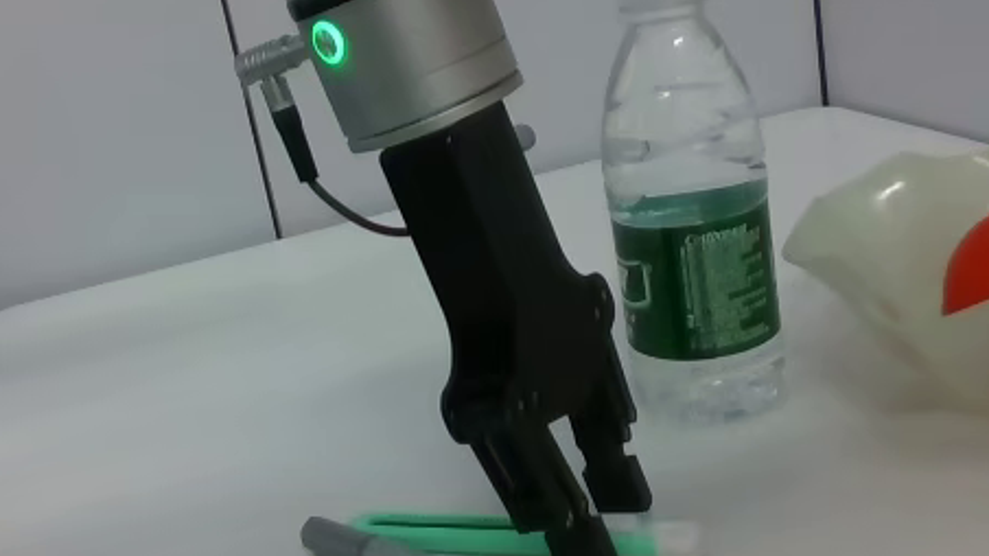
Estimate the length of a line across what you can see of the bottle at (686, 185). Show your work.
Actual size ≈ 5.8 cm
Opposite edges: (609, 196), (767, 174)
Size in the image = √((767 − 609)² + (196 − 174)²) = 160 px
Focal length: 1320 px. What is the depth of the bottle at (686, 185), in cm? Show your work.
Distance = focal length × actual size ÷ size in the image = 1320 × 5.8 ÷ 160 = 47.9 cm
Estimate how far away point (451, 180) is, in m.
0.368
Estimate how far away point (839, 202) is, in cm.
56.5
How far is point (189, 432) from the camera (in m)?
0.595
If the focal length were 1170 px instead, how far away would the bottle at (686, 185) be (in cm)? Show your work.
Distance = focal length × actual size ÷ size in the image = 1170 × 5.8 ÷ 160 = 42.4 cm
